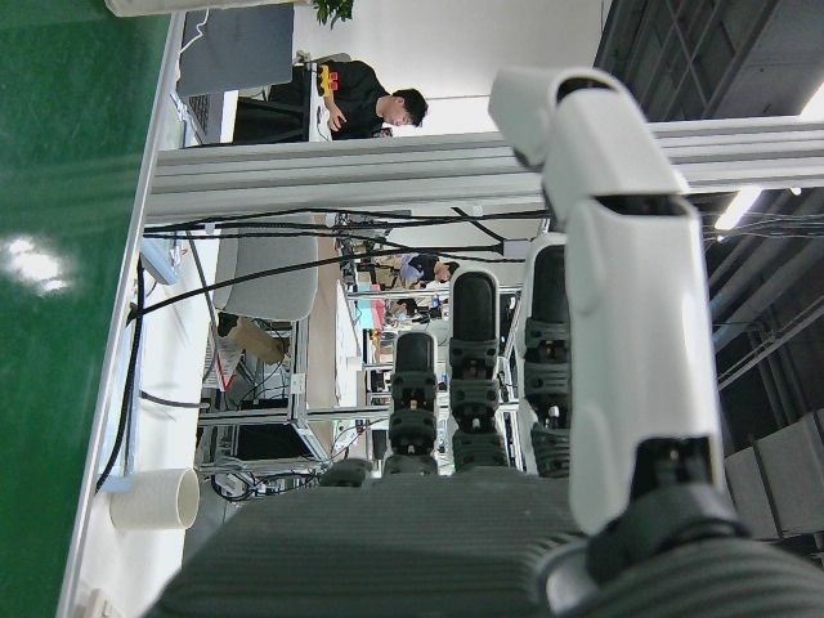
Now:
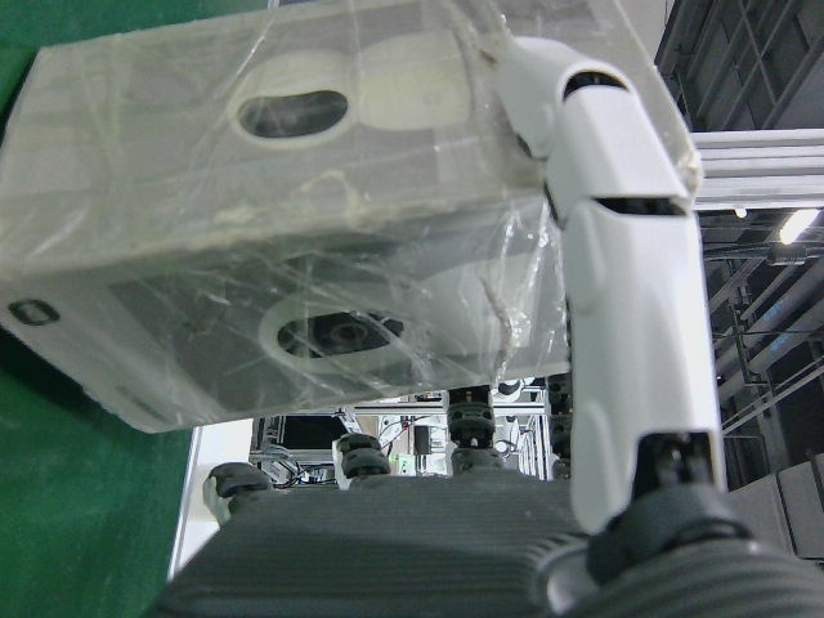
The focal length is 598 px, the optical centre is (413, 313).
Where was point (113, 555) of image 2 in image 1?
[7, 537]
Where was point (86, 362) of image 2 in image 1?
out of view
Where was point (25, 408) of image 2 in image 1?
out of view
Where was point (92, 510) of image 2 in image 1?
out of view
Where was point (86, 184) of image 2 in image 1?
out of view
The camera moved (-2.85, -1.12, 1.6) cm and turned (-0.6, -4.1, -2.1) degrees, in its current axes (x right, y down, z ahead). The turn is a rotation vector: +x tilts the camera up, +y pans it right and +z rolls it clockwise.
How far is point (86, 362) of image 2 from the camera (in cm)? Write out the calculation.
In image 1: out of view, so can't triangulate
Depth by eye ~ 13.7 cm
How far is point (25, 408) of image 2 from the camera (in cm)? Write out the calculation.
In image 1: out of view, so can't triangulate
Depth by eye ~ 16.5 cm
